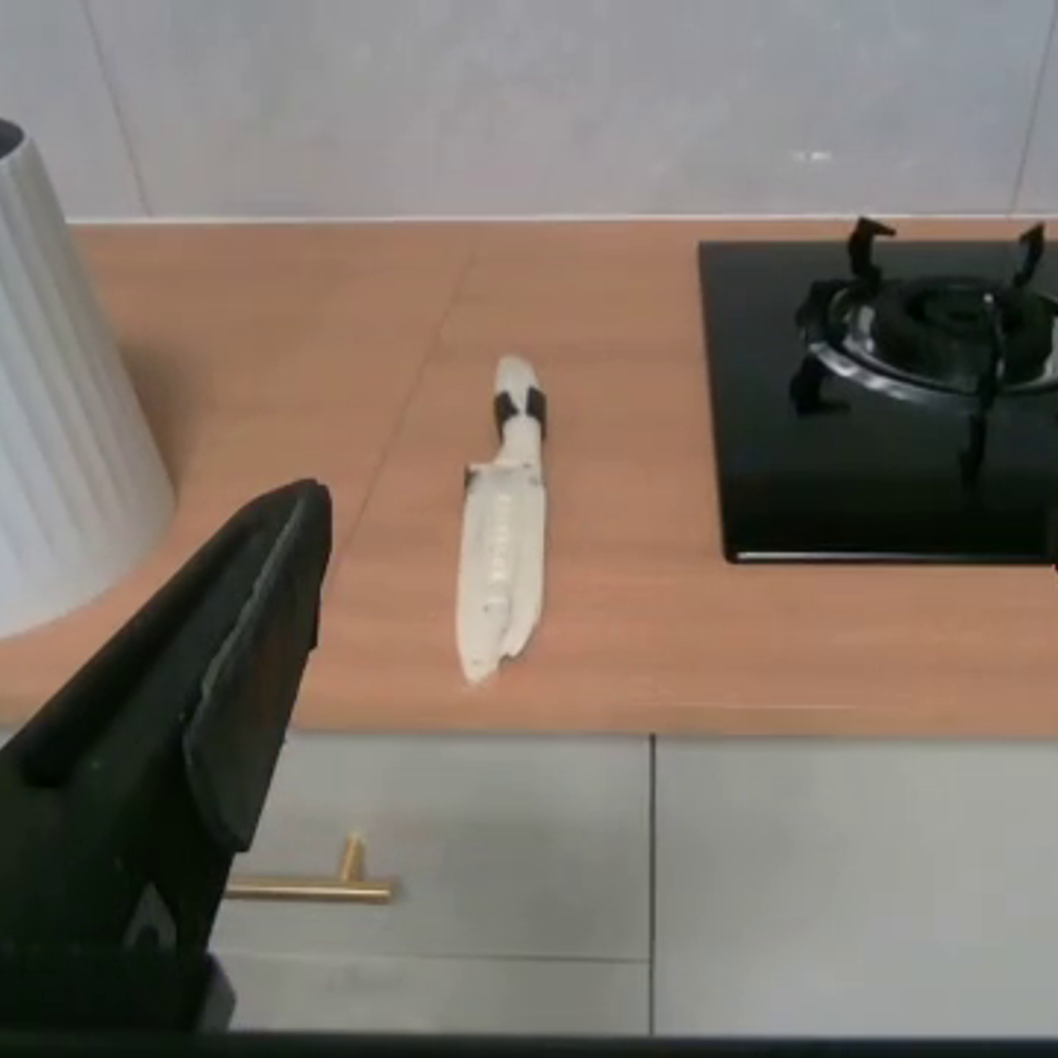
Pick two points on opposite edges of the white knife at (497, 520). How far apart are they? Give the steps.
Real size ~ 3.9 cm
Edges: (466, 518), (545, 523)
Size in pixels = sqrt((545 - 466)**2 + (523 - 518)**2) = 79 px
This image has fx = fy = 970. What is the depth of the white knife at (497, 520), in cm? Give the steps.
Distance from the camera = focal length * real size / size in pixels = 970 * 3.9 / 79 = 47.9 cm
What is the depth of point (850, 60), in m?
0.754
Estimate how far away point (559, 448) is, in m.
0.546
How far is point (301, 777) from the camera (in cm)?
42.0
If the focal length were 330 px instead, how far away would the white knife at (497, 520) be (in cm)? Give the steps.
Distance from the camera = focal length * real size / size in pixels = 330 * 3.9 / 79 = 16.3 cm
